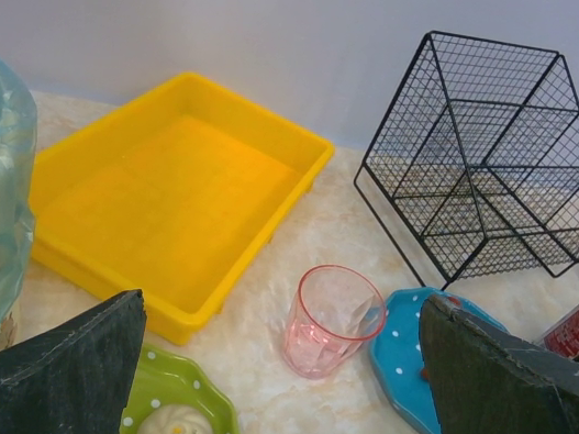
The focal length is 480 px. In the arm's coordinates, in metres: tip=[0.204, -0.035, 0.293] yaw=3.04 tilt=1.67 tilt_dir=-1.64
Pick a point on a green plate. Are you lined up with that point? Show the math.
Green plate: at (170, 380)
Spot straight below the gripper: below the image
Offset right in the image ≈ -0.021 m
Offset up in the image ≈ 0.120 m
Image right, in the arm's axes = (cos(yaw), sin(yaw)) = (cos(3.04), sin(3.04)) = (-0.995, 0.101)
Image up, in the arm's axes = (-sin(yaw), cos(yaw)) = (-0.101, -0.995)
Move = offset right · image right + offset up · image up = -0.021 · (-0.995, 0.101) + 0.120 · (-0.101, -0.995) = (0.009, -0.122) m
Goal = tip + move = (0.204, -0.035) + (0.009, -0.122) = (0.213, -0.157) m
Distance to move = √(0.009² + (-0.122)²) = 0.122 m
Lined up (within 0.02 m)? 0.122 ≥ 0.02, so no
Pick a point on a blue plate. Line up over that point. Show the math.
Blue plate: at (393, 348)
Spot straight below the gripper: below the image
Offset right in the image ≈ 0.204 m
Offset up in the image ≈ 0.195 m
Image right, in the arm's axes = (cos(yaw), sin(yaw)) = (cos(3.04), sin(3.04)) = (-0.995, 0.101)
Image up, in the arm's axes = (-sin(yaw), cos(yaw)) = (-0.101, -0.995)
Move = offset right · image right + offset up · image up = 0.204 · (-0.995, 0.101) + 0.195 · (-0.101, -0.995) = (-0.223, -0.173) m
Goal = tip + move = (0.204, -0.035) + (-0.223, -0.173) = (-0.019, -0.208) m
Distance to move = √((-0.223)² + (-0.173)²) = 0.282 m
Lined up to begin with (within 0.02 m)? 0.282 ≥ 0.02, so no
